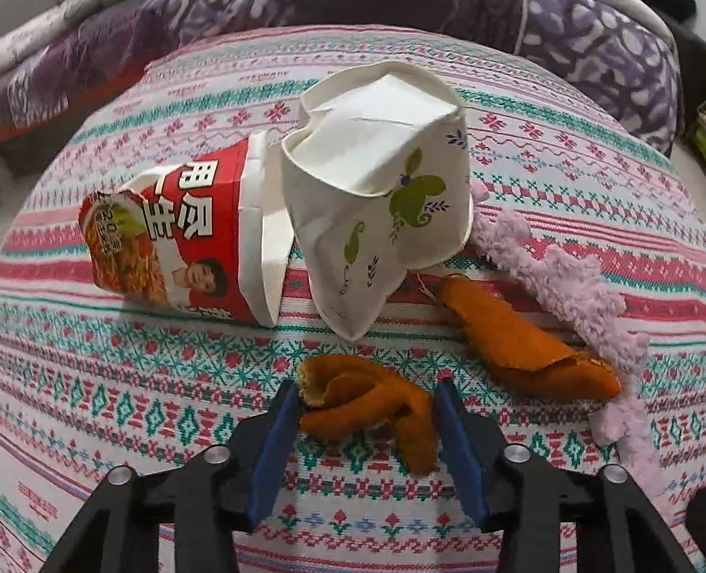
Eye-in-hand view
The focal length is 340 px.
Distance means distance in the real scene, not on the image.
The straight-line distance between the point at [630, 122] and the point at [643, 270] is 30.3 cm.
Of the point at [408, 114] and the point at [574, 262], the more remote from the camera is the point at [574, 262].
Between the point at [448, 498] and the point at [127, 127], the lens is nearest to the point at [448, 498].
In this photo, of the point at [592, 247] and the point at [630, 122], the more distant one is the point at [630, 122].
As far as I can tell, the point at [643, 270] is 14.8 cm from the camera.
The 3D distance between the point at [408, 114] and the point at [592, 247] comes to 14.0 cm.
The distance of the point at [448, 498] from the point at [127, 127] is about 34.3 cm.
